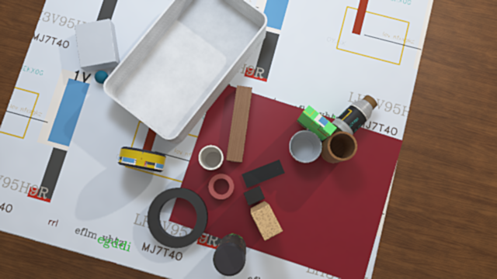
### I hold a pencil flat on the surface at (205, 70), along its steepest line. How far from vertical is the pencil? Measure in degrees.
90

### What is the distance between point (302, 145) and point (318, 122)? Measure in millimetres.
96

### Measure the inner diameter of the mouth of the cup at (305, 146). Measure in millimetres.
58

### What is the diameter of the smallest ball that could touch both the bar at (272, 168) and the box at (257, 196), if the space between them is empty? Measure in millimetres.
5

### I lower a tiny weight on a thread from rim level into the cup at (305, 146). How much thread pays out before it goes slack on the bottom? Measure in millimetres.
43

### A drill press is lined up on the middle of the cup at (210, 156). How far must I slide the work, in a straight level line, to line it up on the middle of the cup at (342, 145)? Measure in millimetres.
241

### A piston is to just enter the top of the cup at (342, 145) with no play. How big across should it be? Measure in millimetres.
46

